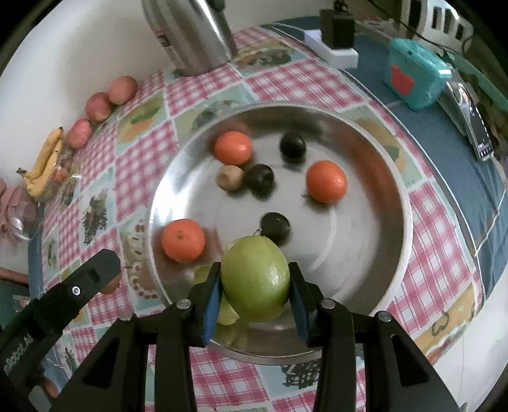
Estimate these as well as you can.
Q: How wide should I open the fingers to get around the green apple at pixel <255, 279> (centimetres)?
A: 4 cm.
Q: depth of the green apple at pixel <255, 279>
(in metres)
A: 0.09 m.
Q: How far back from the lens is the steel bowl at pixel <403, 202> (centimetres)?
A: 12 cm.
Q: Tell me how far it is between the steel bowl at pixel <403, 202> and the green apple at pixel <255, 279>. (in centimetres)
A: 13 cm.
